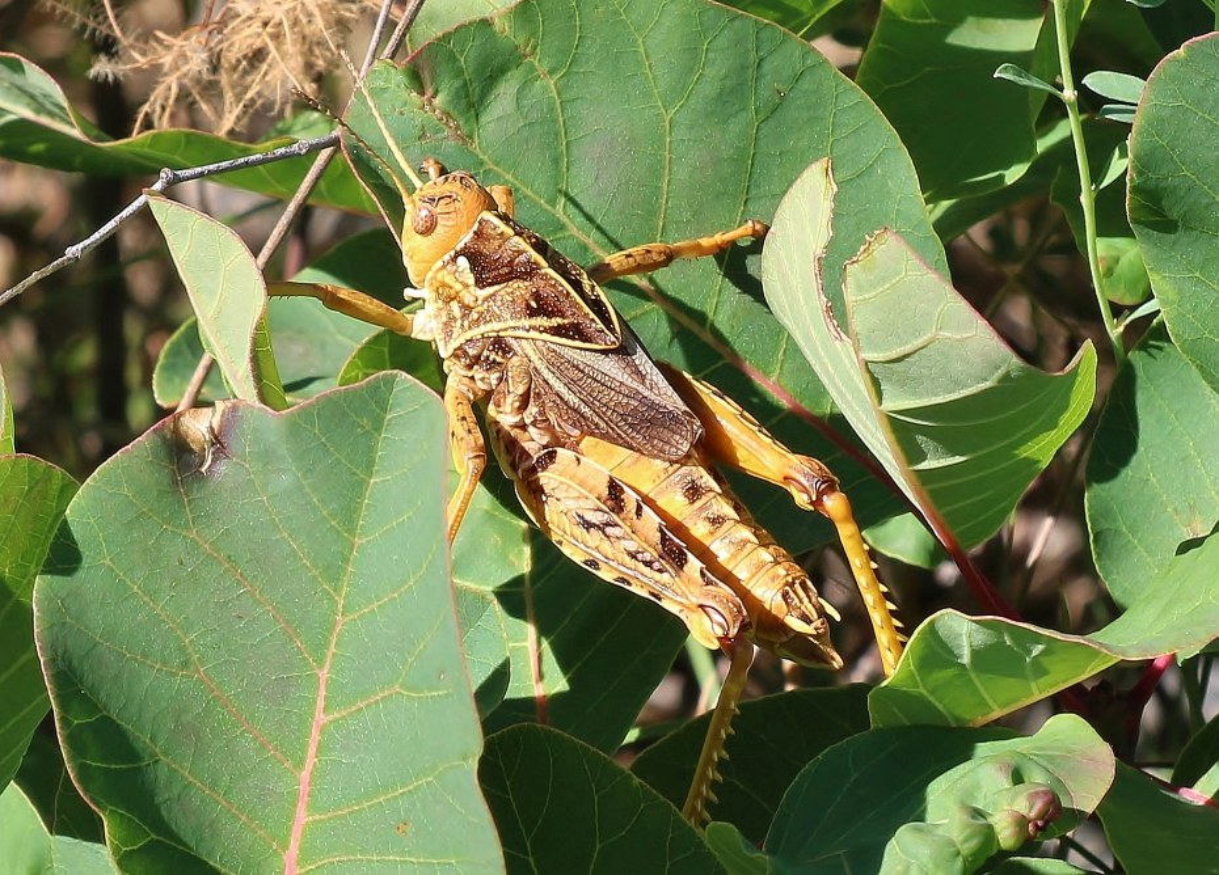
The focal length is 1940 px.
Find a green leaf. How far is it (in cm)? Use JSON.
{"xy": [920, 370], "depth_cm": 15.8}
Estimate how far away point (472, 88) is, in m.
0.186
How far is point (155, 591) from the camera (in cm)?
15.0
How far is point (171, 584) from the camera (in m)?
0.150
